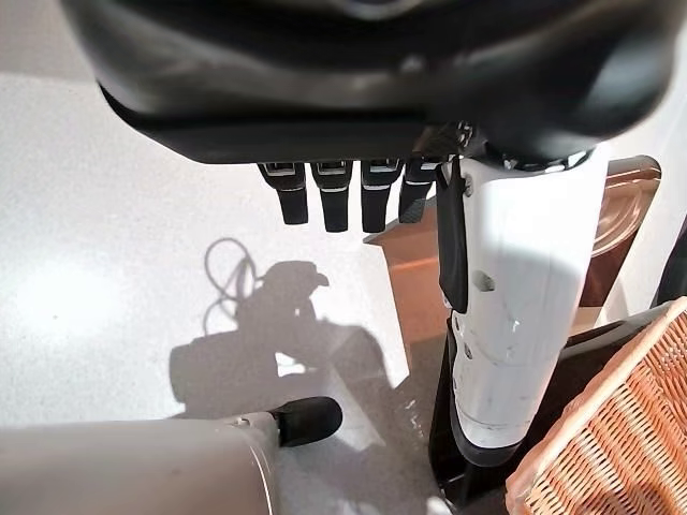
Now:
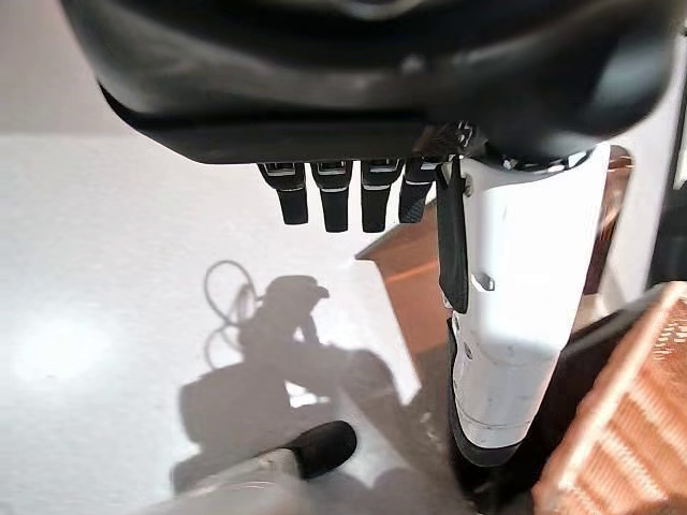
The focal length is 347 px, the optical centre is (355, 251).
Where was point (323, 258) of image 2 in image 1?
[330, 237]
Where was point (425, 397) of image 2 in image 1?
[413, 385]
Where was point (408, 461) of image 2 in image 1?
[388, 444]
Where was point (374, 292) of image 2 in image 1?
[376, 276]
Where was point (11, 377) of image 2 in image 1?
[17, 312]
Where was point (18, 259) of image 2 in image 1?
[36, 201]
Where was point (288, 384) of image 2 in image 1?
[278, 354]
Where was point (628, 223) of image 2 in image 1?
[645, 239]
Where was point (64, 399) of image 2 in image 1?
[65, 340]
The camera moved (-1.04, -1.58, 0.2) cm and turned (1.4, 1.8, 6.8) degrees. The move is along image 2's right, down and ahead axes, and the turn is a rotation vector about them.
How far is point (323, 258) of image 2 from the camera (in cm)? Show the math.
Same point in image 1: (330, 237)
Lens distortion: small
With the camera's turn undone = (330, 237) rotated by (-1.4, -1.8, -6.8) degrees = (318, 249)
Disparity in y = 249 - 258 = -9 px, too small to triangulate
Depth by eye ≈ 61.3 cm
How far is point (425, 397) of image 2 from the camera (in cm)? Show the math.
Same point in image 1: (413, 385)
Lens distortion: small
With the camera's turn undone = (413, 385) rotated by (-1.4, -1.8, -6.8) degrees = (418, 387)
Disparity in y = 387 - 397 = -10 px
Pixels from centre = 387 - 251 = 136 px
Depth = (focal length * move down - pixels from centre * move ahead) / disparity = (347 * (-1.58) - 136 * 0.2) / (-10) = (-548.26 - 27.2) / (-10) = -575.46 / (-10) = 57.5 cm
